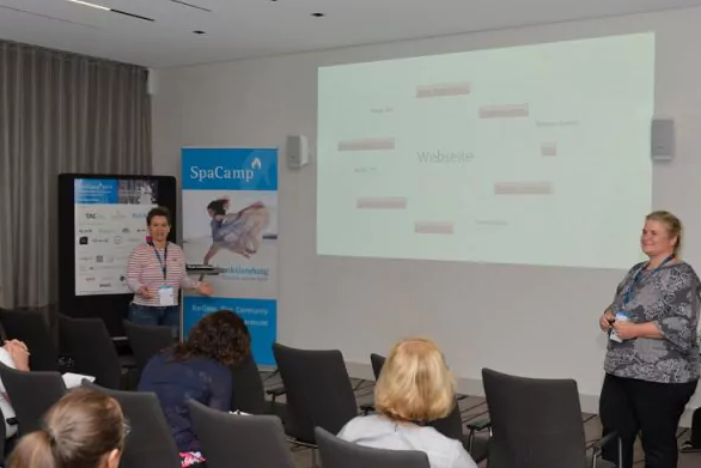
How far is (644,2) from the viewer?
5.51 metres

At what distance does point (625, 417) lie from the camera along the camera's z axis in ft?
12.3

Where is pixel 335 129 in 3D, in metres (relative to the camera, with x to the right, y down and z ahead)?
(-0.13, -0.95, 7.37)

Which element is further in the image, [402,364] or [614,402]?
[614,402]

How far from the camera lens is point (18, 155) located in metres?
7.42

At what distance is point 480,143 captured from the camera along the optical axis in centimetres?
656

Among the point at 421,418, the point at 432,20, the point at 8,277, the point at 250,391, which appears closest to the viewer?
the point at 421,418

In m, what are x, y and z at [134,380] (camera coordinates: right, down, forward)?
(-1.61, 1.09, 6.04)

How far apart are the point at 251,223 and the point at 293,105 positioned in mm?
1198

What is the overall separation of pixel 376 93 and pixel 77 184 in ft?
9.44

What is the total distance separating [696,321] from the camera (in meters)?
3.66

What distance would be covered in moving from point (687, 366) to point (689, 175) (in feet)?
7.97

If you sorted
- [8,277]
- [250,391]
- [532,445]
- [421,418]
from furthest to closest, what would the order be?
[8,277] > [250,391] > [532,445] > [421,418]

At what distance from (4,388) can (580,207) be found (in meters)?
4.18

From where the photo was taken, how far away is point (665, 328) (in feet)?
11.8

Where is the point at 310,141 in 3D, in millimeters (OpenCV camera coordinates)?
(-374, -863, 7565)

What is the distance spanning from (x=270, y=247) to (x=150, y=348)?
297cm

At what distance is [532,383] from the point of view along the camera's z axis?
3.15 meters

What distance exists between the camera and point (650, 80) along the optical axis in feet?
19.0

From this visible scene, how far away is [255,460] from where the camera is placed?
266 centimetres

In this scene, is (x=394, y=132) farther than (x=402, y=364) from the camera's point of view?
Yes

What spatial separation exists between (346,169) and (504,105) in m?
1.62
